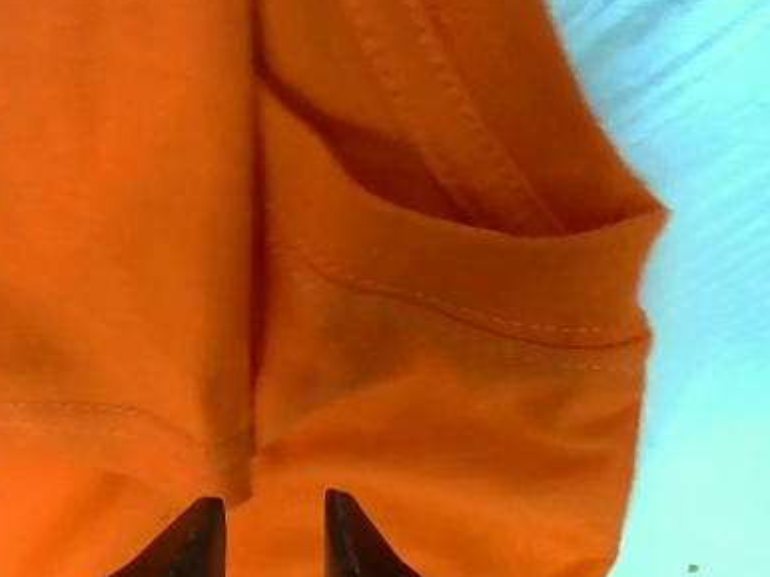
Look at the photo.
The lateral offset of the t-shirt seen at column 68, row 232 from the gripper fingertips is four centimetres left.
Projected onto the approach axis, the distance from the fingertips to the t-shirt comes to four centimetres.
